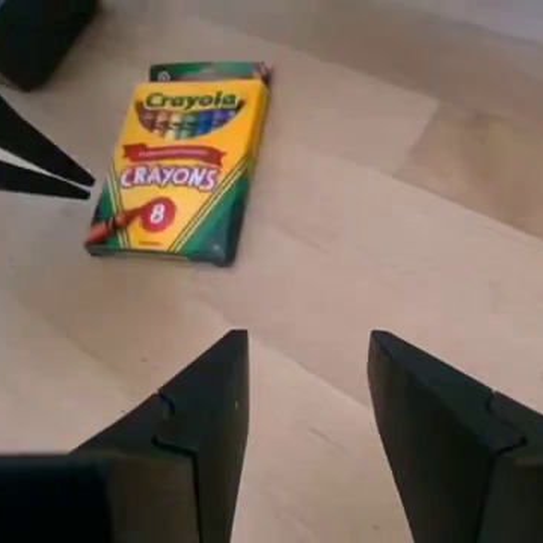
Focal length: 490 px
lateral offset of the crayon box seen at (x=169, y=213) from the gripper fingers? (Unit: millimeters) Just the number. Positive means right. -57
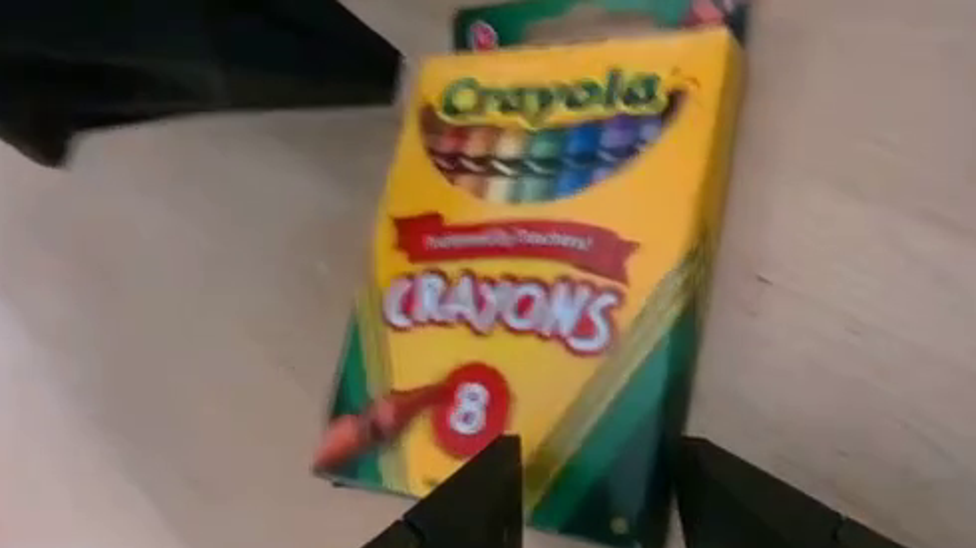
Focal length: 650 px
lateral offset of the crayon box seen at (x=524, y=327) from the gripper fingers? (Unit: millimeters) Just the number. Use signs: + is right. -15
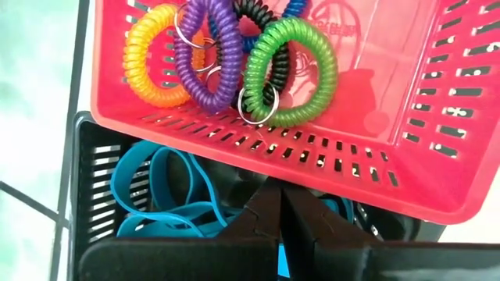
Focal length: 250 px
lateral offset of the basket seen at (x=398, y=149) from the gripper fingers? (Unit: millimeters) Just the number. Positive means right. +68
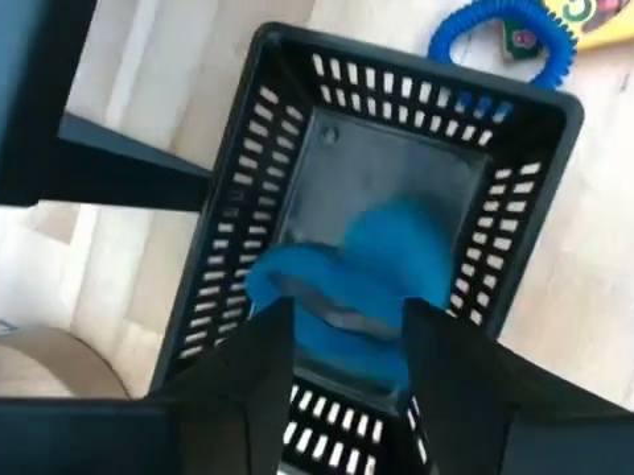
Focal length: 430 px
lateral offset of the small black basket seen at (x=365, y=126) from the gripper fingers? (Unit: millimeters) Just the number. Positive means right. +17
